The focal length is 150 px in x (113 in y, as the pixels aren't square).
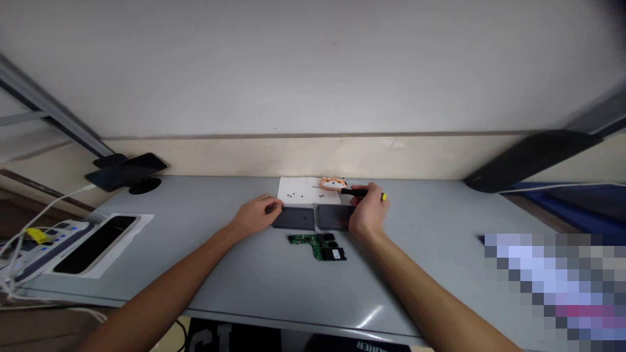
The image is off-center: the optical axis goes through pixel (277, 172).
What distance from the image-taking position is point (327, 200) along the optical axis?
1.338 feet

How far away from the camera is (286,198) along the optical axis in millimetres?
417

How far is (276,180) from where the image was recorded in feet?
1.571

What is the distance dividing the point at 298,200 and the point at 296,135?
0.221 metres

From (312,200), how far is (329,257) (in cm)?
16.8

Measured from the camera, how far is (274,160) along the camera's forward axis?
0.429 m

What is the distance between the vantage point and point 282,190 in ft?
1.449

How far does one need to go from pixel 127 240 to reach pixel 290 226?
37.5 centimetres

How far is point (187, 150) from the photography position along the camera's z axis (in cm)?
43.5

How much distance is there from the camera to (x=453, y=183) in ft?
1.446

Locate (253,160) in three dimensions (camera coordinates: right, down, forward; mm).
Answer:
(-70, -46, 438)

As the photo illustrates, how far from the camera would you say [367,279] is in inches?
10.05

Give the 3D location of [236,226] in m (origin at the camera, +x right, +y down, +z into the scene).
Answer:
(-0.087, 0.145, 0.316)

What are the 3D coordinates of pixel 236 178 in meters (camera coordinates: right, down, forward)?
(-0.138, 0.024, 0.510)

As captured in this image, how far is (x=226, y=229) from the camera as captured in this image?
1.030ft

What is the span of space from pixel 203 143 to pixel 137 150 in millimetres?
221

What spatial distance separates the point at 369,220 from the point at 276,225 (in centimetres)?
19.0
